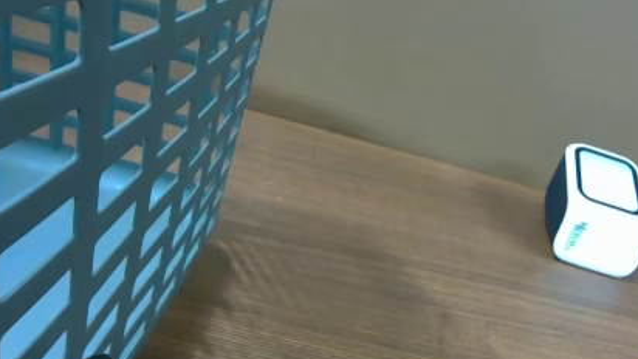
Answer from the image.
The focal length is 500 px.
Prompt: distance from camera to point (592, 119) (centimeters)?
Response: about 56.8 cm

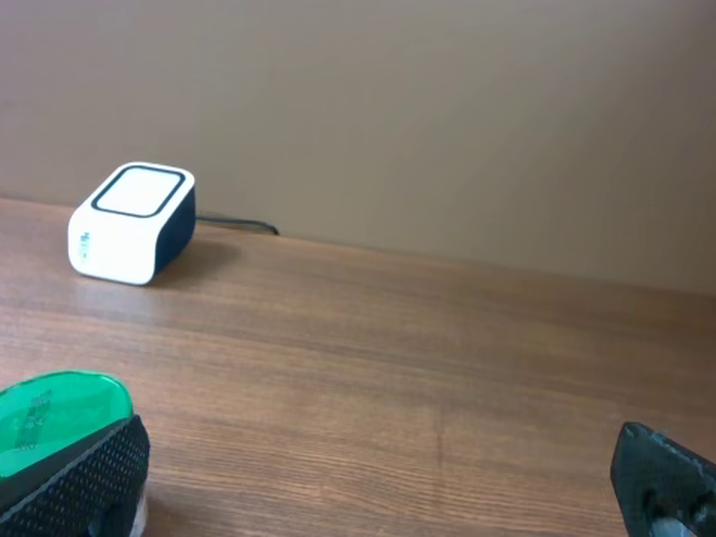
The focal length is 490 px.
Prompt: distance from camera to point (346, 311) (centimeters)?
Response: about 48.9 cm

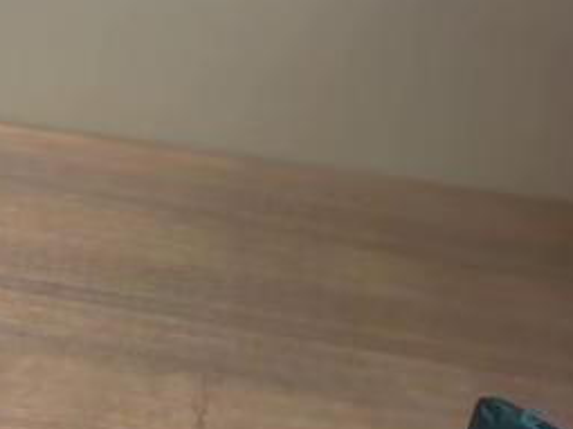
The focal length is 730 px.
Prompt: distance from camera to point (180, 189) (centimeters)?
Response: about 55.9 cm

